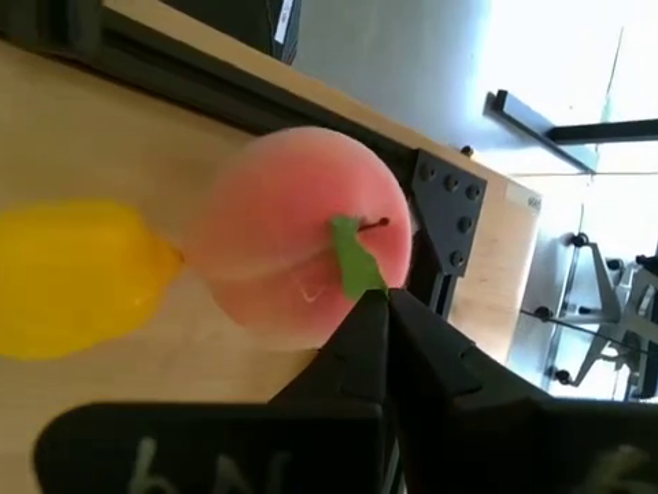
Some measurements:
Give a pixel on a yellow lemon, and its distance along the optical axis in cm. If it isn't there, say N/A.
Answer:
(47, 280), 13 cm
Tell me how far into the scene pixel (187, 73) sits, measured from the camera. Give it in cm. A rough figure will do.
Answer:
17 cm
